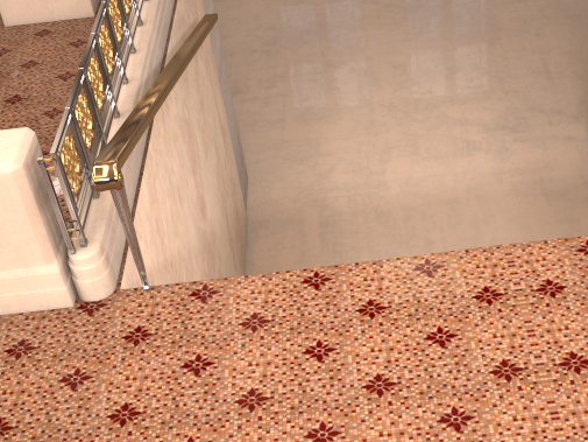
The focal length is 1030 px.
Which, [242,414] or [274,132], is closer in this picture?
[242,414]

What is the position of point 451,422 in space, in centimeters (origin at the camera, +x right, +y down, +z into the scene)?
(66, 85, 423)

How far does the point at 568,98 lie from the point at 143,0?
6507 millimetres

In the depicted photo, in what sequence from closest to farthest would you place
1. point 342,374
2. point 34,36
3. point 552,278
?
point 342,374 < point 552,278 < point 34,36

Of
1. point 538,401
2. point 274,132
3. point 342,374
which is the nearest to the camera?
point 538,401

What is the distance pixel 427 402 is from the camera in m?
4.34

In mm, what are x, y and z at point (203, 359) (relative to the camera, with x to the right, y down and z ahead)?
(-421, 646, 4793)

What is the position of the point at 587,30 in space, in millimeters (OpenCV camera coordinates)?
(3971, -2562, 13923)

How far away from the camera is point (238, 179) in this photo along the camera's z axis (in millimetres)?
10868

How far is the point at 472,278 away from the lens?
5.02 m

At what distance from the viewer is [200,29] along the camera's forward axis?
8.43 metres

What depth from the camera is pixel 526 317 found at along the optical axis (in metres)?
4.71

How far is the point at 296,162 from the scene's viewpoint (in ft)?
39.6

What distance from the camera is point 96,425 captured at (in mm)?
4531

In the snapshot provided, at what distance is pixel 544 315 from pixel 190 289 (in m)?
1.78

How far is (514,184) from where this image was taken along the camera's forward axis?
11.1 metres

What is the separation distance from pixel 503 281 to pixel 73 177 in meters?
2.19

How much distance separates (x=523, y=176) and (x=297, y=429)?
743 cm

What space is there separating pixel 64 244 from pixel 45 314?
366 millimetres

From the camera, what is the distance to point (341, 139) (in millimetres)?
12372

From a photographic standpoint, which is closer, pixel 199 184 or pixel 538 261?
pixel 538 261

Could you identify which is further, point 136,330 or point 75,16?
point 75,16

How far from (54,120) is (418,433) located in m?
3.80
